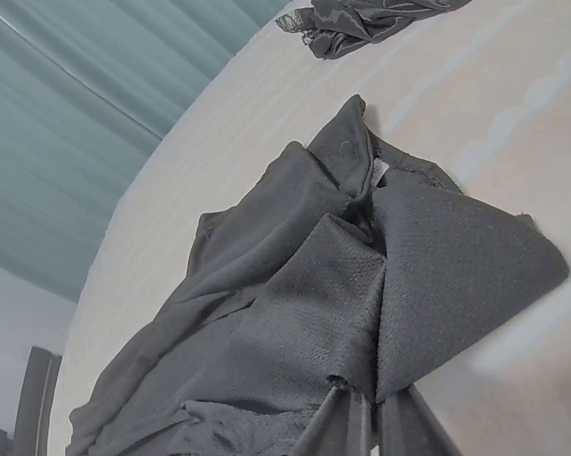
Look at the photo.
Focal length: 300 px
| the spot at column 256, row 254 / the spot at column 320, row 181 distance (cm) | 6.2 |
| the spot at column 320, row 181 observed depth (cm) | 18.4 |
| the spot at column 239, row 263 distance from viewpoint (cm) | 21.0 |
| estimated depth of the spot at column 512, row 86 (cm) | 12.3 |
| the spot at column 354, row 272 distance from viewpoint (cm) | 13.1 |
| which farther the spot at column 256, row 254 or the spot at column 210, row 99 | spot at column 210, row 99 |
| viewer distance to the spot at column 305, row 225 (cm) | 17.2 |
